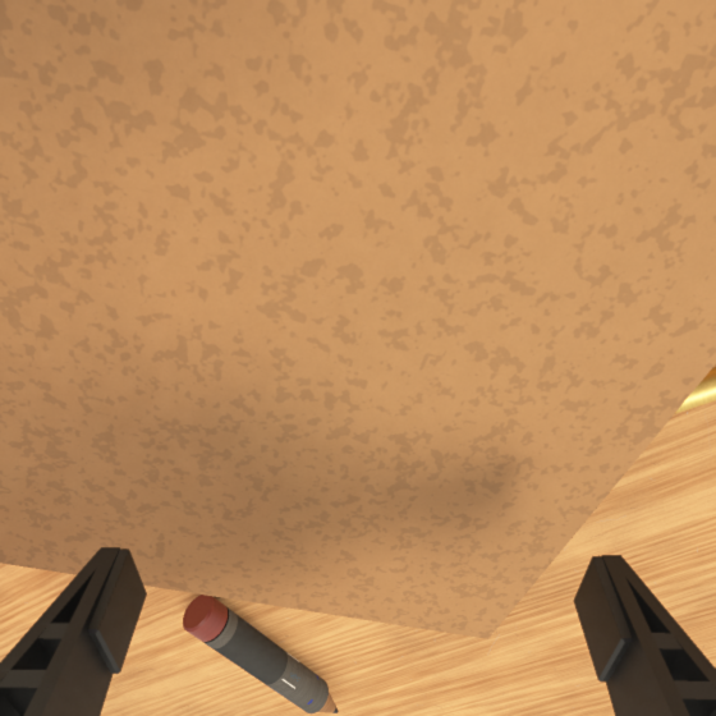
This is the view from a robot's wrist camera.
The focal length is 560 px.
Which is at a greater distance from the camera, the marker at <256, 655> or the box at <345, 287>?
The marker.
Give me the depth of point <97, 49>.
7.9 centimetres.
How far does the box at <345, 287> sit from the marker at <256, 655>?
23.0 centimetres.
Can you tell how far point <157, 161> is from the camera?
8.8 centimetres.
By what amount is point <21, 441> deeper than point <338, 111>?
4.2 centimetres.
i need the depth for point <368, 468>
12.9 centimetres.
